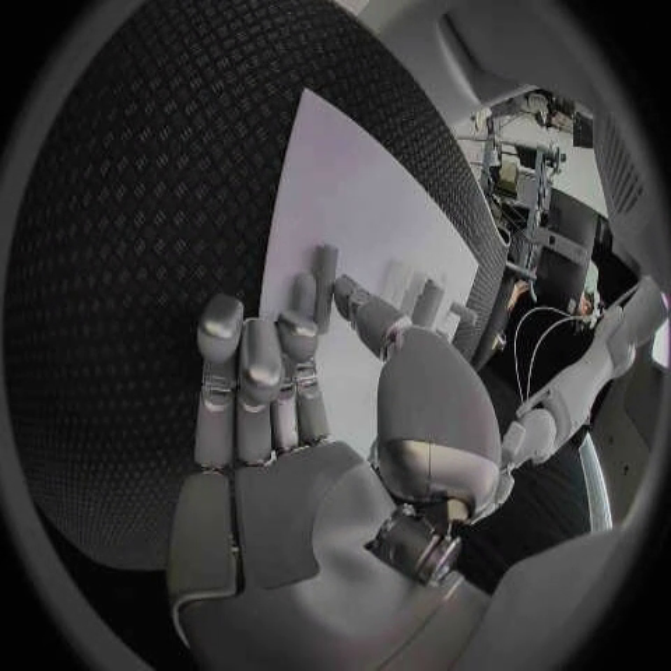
Operator: closest to cam between the board at <350, 210> and the point at <245, 225>? Answer in JSON.
Robot: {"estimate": "point at <245, 225>"}
Operator: Depth to the point at <235, 158>, please. (Unit: meters) Answer in JSON.
Robot: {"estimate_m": 0.078}
Operator: From the camera's point of view, which is nearer: the point at <199, 215> or the point at <325, 221>? Answer in JSON.
Robot: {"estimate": "point at <199, 215>"}
Operator: Report the point-to-point distance between the board at <350, 210> and the point at <235, 158>. (Unit: meters) Answer in JSON.
Robot: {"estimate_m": 0.081}
Operator: How far is the point at <257, 197> from me, looking through this camera in meters? Answer in JSON.
Robot: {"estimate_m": 0.094}
